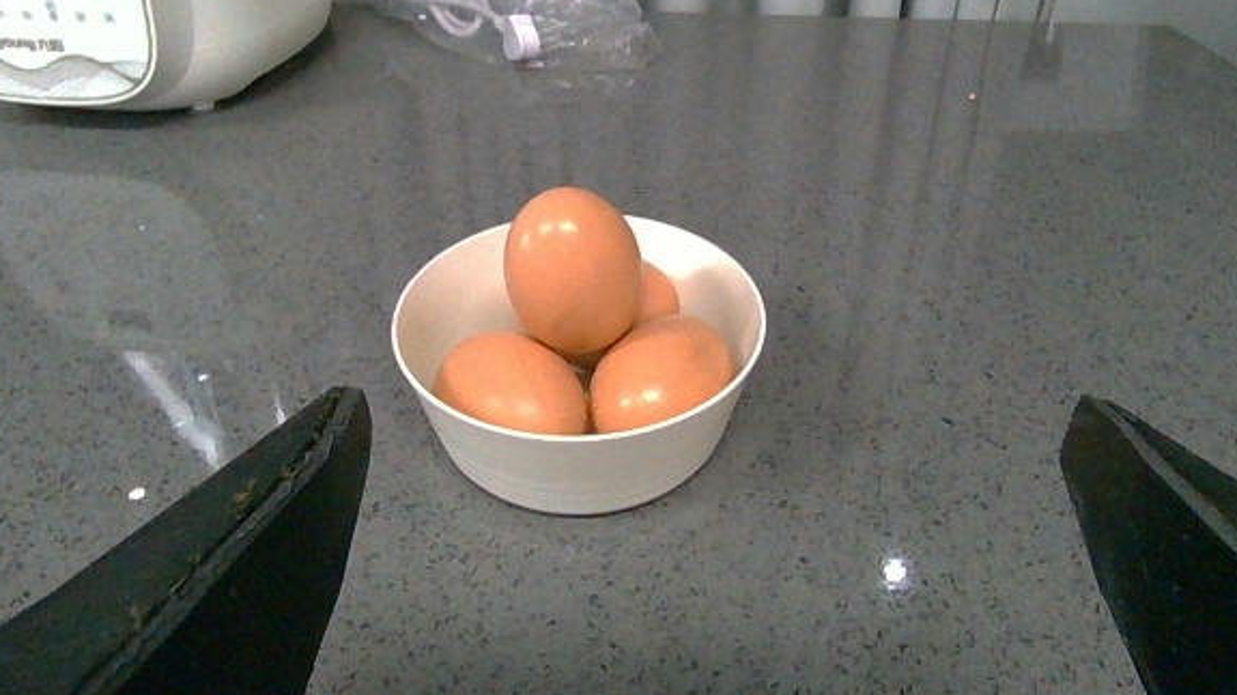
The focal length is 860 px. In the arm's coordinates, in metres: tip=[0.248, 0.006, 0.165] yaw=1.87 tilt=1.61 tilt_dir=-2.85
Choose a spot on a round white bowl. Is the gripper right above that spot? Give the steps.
Round white bowl: pixel (571, 463)
Spot straight below the gripper: below the image
Gap right in the image ≈ -0.028 m
Gap up in the image ≈ 0.101 m
Image right, in the arm's axes = (cos(yaw), sin(yaw)) = (cos(1.87), sin(1.87)) = (-0.295, 0.956)
Image up, in the arm's axes = (-sin(yaw), cos(yaw)) = (-0.956, -0.295)
Move = gap right * image right + gap up * image up = -0.028 * (-0.295, 0.956) + 0.101 * (-0.956, -0.295) = (-0.088, -0.057) m
Target = tip + move = (0.248, 0.006) + (-0.088, -0.057) = (0.160, -0.051) m
Length of the move = sqrt((-0.088)^2 + (-0.057)^2) = 0.105 m
Lined up (within 0.02 m)? 0.105 >= 0.02, so no
